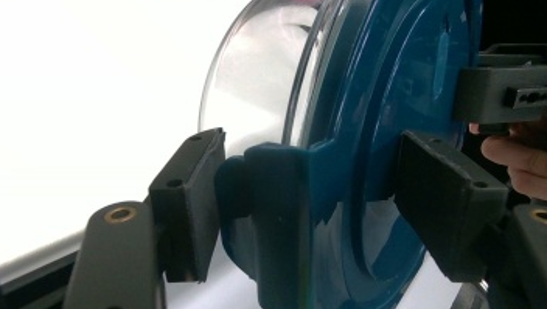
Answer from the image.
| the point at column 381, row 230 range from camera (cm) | 12.6 |
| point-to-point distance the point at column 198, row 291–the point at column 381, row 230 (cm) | 27.5 |
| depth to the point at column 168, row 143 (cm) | 39.4 |
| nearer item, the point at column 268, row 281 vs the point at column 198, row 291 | point at column 268, row 281 |
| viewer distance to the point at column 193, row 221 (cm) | 7.8 |
